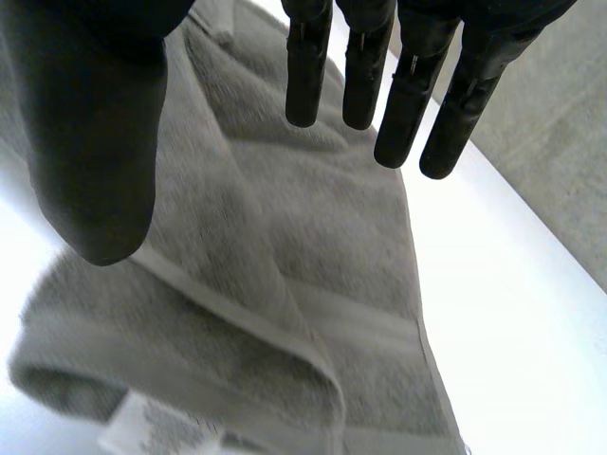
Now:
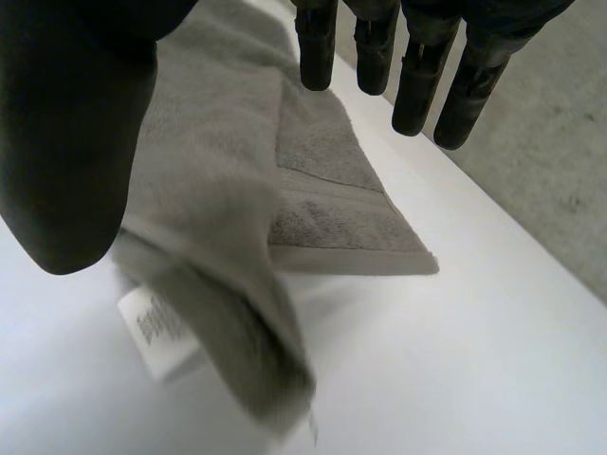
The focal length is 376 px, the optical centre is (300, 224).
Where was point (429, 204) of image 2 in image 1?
[480, 222]
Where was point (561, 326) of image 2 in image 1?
[600, 358]
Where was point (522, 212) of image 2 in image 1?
[574, 241]
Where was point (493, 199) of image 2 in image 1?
[545, 224]
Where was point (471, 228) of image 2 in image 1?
[519, 251]
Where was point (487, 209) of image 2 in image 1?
[538, 233]
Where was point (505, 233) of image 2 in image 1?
[554, 260]
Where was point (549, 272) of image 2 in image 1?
[596, 304]
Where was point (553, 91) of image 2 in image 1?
out of view
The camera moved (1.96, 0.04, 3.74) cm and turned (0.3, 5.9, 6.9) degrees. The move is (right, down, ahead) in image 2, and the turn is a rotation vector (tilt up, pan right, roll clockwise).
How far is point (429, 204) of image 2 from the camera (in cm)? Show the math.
In image 1: (480, 222)
Lens distortion: small
With the camera's turn undone = (480, 222) rotated by (-0.3, -5.9, -6.9) degrees = (433, 206)
Disparity in x = 433 - 429 = 4 px, too small to triangulate
Estimated depth ~ 46.1 cm
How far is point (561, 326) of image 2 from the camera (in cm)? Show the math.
In image 1: (600, 358)
Lens distortion: small
With the camera's turn undone = (600, 358) rotated by (-0.3, -5.9, -6.9) degrees = (554, 318)
Disparity in y = 318 - 326 = -8 px, too small to triangulate
Estimated depth ~ 40.6 cm
